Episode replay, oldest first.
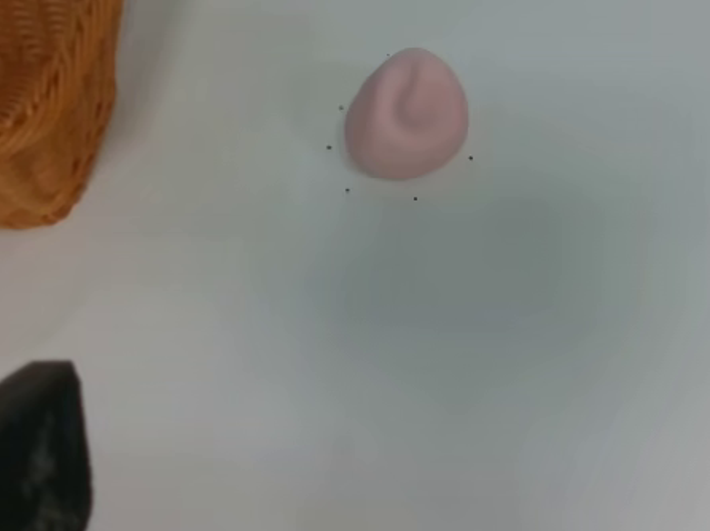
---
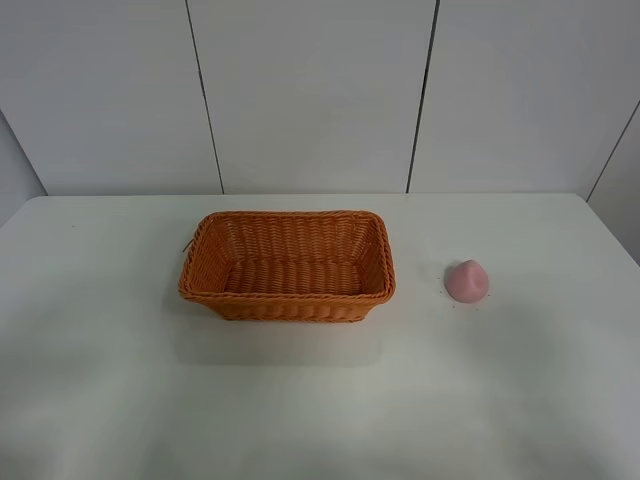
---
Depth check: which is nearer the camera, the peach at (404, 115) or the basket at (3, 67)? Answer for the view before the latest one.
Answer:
peach
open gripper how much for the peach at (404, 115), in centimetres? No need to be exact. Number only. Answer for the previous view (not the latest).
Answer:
7
